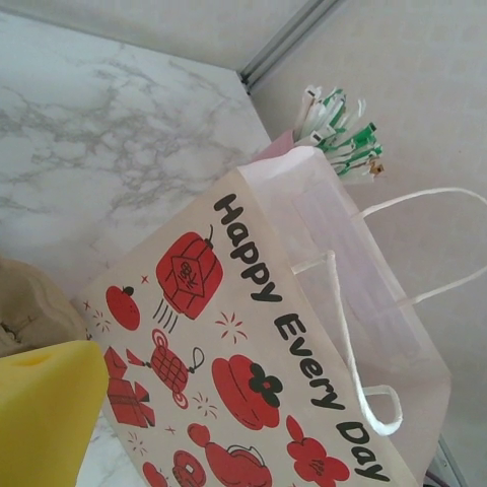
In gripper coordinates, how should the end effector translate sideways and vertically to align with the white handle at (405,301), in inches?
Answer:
3.1 right, then 4.8 down
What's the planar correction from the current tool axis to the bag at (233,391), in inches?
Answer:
1.9 left, then 5.6 down
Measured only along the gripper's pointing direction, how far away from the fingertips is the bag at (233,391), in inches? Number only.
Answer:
4.3
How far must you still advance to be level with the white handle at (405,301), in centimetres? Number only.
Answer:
18.1
